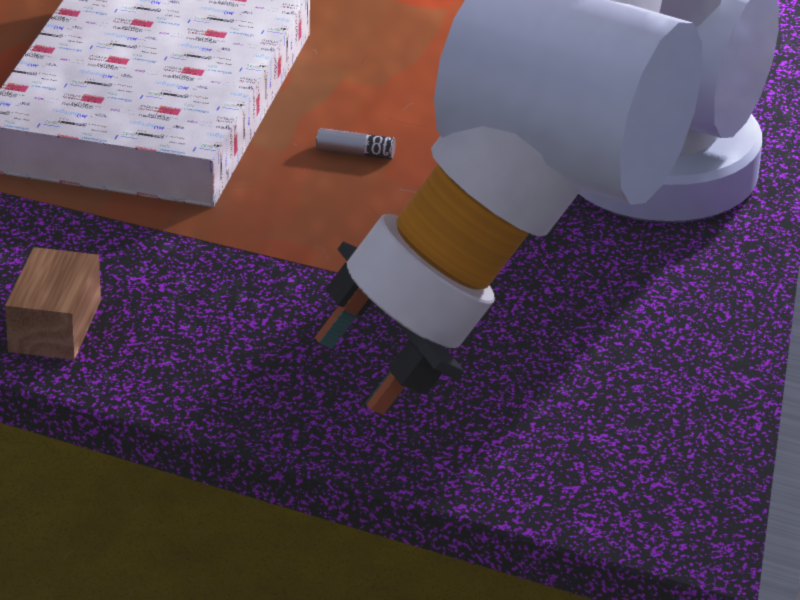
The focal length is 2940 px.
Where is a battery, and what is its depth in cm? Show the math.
Pixel: (355, 143)
Edges: (316, 138), (394, 148)
Apparent span = √((394 − 316)² + (148 − 138)²) = 79 px
True span ≈ 5.2 cm
Depth = focal length × true span / apparent span = 2940 × 5.2 / 79 = 193.5 cm
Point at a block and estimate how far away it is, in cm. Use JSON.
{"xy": [53, 303], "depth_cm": 171.1}
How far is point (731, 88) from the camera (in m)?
1.819
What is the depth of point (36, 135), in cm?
186.4
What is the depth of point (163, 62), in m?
1.937
